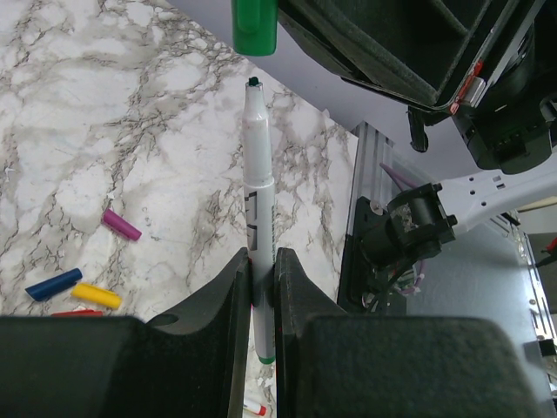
The Euclidean distance from pixel [38, 391] to the marbled bench near [87, 131] measures 421mm.
Of the marbled bench near [87, 131] and the green-tipped pen near [258, 192], the one sitting further away is the marbled bench.
The Euclidean distance from pixel [103, 145] to pixel [175, 224] measures 121mm.
